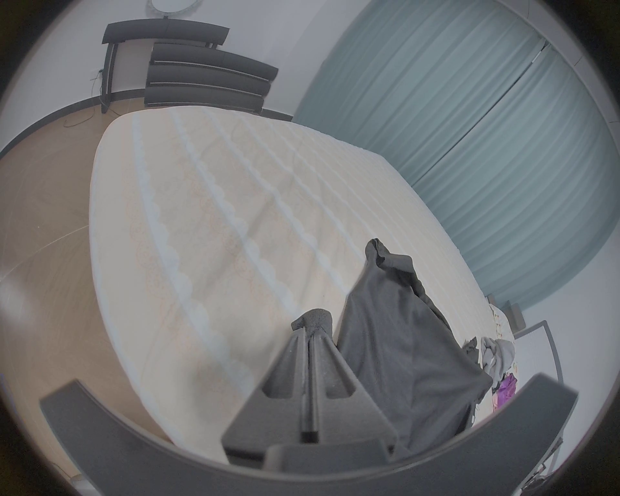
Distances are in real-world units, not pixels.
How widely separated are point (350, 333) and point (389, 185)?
673 mm

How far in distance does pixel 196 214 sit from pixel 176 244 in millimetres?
41

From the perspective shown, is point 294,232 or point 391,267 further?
point 391,267

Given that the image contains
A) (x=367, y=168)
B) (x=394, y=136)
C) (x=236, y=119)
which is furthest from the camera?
(x=394, y=136)

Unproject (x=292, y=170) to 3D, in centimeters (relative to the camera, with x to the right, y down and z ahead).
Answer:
(-3.2, -14.6, 29.7)

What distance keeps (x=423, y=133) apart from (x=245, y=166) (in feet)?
5.144

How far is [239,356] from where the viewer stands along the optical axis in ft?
0.368

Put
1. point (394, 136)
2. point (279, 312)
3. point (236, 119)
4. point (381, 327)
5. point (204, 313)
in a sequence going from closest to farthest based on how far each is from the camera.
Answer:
1. point (204, 313)
2. point (279, 312)
3. point (381, 327)
4. point (236, 119)
5. point (394, 136)

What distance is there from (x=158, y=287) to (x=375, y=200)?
1.558 feet

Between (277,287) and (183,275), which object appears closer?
(183,275)

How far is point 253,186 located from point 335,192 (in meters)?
0.176

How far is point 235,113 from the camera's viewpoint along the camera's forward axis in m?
0.319

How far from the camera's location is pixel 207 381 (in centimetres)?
9.0

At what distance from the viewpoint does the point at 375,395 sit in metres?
0.130

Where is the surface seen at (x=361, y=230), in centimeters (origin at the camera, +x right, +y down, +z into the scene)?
(9.6, -3.3, 30.2)

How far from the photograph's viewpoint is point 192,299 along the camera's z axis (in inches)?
4.57

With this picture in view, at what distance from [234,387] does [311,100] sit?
2.357 meters

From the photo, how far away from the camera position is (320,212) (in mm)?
265

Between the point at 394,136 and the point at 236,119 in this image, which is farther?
the point at 394,136

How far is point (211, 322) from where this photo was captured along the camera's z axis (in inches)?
4.56

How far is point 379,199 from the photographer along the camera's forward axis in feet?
1.513

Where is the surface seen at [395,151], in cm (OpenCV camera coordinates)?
(77.2, -86.1, 126.9)

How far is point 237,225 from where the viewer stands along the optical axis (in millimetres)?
173
